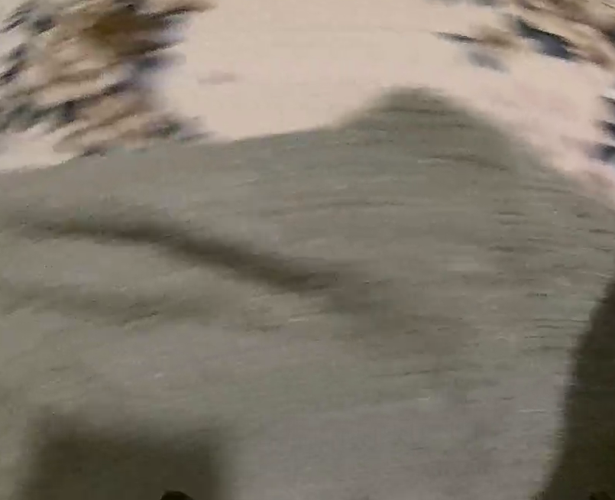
Q1. Need to know the nearer one: the surface at <538, 128> or the surface at <287, 263>.
A1. the surface at <287, 263>

Q2. Need depth of the surface at <330, 310> from the camera. Round it.
A2. 8 inches

Q3. How far away from the viewer does the surface at <337, 12> sit? Round it.
A3. 11 inches

Q4. What's the depth of the surface at <383, 93> in this frame? Round it.
A4. 10 inches

Q5. Please report the distance between the lens and the surface at <229, 134>. Round it.
A5. 10 inches

